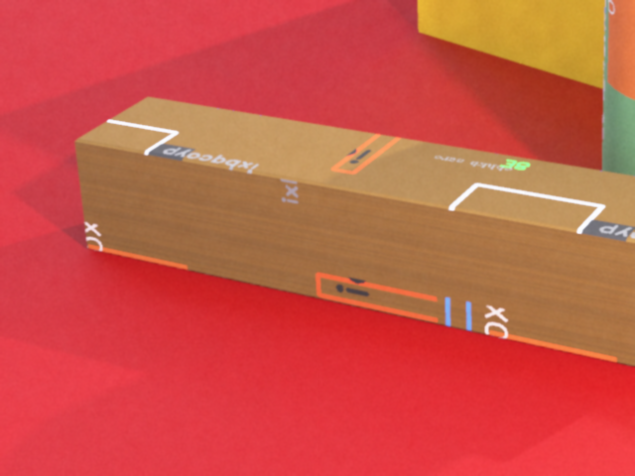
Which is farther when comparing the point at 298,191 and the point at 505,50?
the point at 505,50

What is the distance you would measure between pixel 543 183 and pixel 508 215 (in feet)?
0.078

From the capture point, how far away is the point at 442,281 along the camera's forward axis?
50.9 centimetres

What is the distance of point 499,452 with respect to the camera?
17.85 inches

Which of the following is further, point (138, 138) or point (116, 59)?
point (116, 59)

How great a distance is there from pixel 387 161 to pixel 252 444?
0.357ft

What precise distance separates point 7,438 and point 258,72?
0.281m

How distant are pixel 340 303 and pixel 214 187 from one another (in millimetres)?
53

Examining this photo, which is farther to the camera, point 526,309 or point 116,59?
point 116,59

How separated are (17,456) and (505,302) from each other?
143 millimetres

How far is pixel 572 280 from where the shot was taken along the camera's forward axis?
1.596 ft

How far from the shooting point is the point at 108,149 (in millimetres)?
553

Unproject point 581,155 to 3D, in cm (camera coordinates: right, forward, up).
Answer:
(9.4, 62.4, 2.9)

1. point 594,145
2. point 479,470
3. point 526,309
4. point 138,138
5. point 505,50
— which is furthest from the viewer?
point 505,50

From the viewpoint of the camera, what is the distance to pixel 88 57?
0.747 m

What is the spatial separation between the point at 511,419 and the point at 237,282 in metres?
0.117

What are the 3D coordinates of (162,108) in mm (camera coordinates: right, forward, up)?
(-51, 579, 43)

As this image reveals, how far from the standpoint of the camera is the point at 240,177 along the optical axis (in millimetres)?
531

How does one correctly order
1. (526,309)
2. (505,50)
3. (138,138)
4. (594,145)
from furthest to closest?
(505,50)
(594,145)
(138,138)
(526,309)

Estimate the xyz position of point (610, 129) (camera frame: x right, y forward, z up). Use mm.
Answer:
(93, 555, 34)

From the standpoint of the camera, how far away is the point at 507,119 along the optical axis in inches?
25.92

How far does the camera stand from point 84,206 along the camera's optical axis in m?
0.568

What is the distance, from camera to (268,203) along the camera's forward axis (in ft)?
1.737
